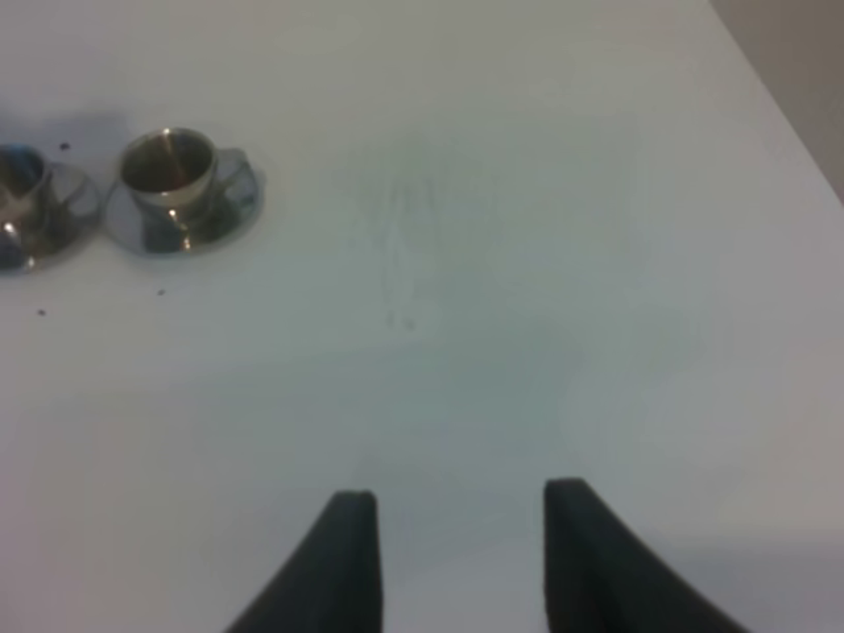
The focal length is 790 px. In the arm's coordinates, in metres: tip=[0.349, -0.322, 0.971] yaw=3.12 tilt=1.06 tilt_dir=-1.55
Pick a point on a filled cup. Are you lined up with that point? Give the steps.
Filled cup: pixel (169, 166)
Going straight down, the gripper lands: below the picture
Offset right in the picture ~ -0.172 m
Offset up in the picture ~ 0.326 m
Picture right, in the arm's axes = (cos(yaw), sin(yaw)) = (cos(3.12), sin(3.12)) = (-1.000, 0.022)
Picture up, in the arm's axes = (-sin(yaw), cos(yaw)) = (-0.022, -1.000)
Move = offset right * picture right + offset up * picture up = -0.172 * (-1.000, 0.022) + 0.326 * (-0.022, -1.000) = (0.165, -0.330) m
Goal = tip + move = (0.349, -0.322) + (0.165, -0.330) = (0.514, -0.652) m
Distance to move = sqrt(0.165**2 + (-0.330)**2) = 0.369 m
Lined up (within 0.02 m)? 0.369 >= 0.02, so no
